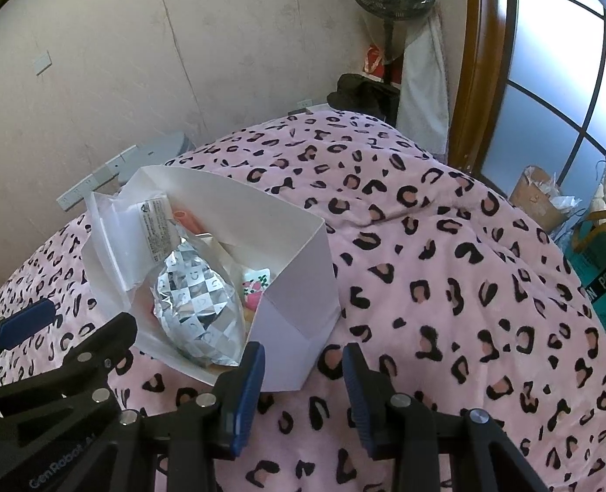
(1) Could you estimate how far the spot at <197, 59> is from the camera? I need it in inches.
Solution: 33.7 in.
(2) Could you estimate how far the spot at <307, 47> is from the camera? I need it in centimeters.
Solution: 100.0 cm.
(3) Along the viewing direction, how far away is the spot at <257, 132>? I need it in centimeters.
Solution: 57.5 cm.
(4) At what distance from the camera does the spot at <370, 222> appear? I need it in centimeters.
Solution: 36.2 cm.
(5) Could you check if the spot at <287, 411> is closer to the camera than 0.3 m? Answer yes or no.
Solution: Yes.
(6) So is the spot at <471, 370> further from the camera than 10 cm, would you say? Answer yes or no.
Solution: Yes.
